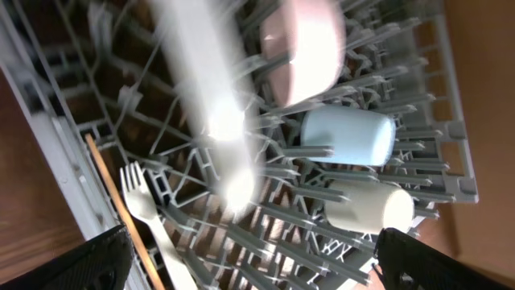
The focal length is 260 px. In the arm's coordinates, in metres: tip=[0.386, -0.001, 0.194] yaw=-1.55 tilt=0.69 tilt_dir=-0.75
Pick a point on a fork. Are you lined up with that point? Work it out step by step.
Fork: at (149, 213)
Spot straight below the gripper: (160, 186)
Error right in the picture ≈ -0.010 m
Error up in the picture ≈ -0.024 m
Picture right, in the arm's axes = (cos(yaw), sin(yaw)) = (cos(-1.55), sin(-1.55)) = (0.021, -1.000)
Picture up, in the arm's axes = (-sin(yaw), cos(yaw)) = (1.000, 0.021)
Move = error right · picture right + error up · picture up = -0.010 · (0.021, -1.000) + (-0.024) · (1.000, 0.021) = (-0.024, 0.009) m
New position = tip + move = (0.386, -0.001) + (-0.024, 0.009) = (0.362, 0.008) m
Length of the move = √((-0.024)² + 0.009²) = 0.026 m
Lined up (within 0.02 m)? 0.026 ≥ 0.02, so no
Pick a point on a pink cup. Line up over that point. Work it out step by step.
Pink cup: at (304, 44)
Spot straight below the gripper: (160, 186)
Error right in the picture ≈ 0.090 m
Error up in the picture ≈ 0.121 m
Picture right, in the arm's axes = (cos(yaw), sin(yaw)) = (cos(-1.55), sin(-1.55)) = (0.021, -1.000)
Picture up, in the arm's axes = (-sin(yaw), cos(yaw)) = (1.000, 0.021)
Move = error right · picture right + error up · picture up = 0.090 · (0.021, -1.000) + 0.121 · (1.000, 0.021) = (0.123, -0.087) m
New position = tip + move = (0.386, -0.001) + (0.123, -0.087) = (0.509, -0.088) m
Length of the move = √(0.123² + (-0.087)²) = 0.151 m
Lined up before the move (within 0.02 m)? 0.151 ≥ 0.02, so no
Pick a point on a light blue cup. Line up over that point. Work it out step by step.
Light blue cup: at (347, 138)
Spot straight below the gripper: (160, 186)
Error right in the picture ≈ 0.180 m
Error up in the picture ≈ 0.051 m
Picture right, in the arm's axes = (cos(yaw), sin(yaw)) = (cos(-1.55), sin(-1.55)) = (0.021, -1.000)
Picture up, in the arm's axes = (-sin(yaw), cos(yaw)) = (1.000, 0.021)
Move = error right · picture right + error up · picture up = 0.180 · (0.021, -1.000) + 0.051 · (1.000, 0.021) = (0.055, -0.179) m
New position = tip + move = (0.386, -0.001) + (0.055, -0.179) = (0.441, -0.180) m
Length of the move = √(0.055² + (-0.179)²) = 0.187 m
Lined up before the move (within 0.02 m)? 0.187 ≥ 0.02, so no
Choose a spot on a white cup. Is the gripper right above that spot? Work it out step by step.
White cup: at (366, 207)
Spot straight below the gripper: (160, 186)
Error right in the picture ≈ 0.219 m
Error up in the picture ≈ -0.028 m
Picture right, in the arm's axes = (cos(yaw), sin(yaw)) = (cos(-1.55), sin(-1.55)) = (0.021, -1.000)
Picture up, in the arm's axes = (-sin(yaw), cos(yaw)) = (1.000, 0.021)
Move = error right · picture right + error up · picture up = 0.219 · (0.021, -1.000) + (-0.028) · (1.000, 0.021) = (-0.023, -0.220) m
New position = tip + move = (0.386, -0.001) + (-0.023, -0.220) = (0.363, -0.221) m
Length of the move = √((-0.023)² + (-0.220)²) = 0.221 m
Lined up (within 0.02 m)? 0.221 ≥ 0.02, so no
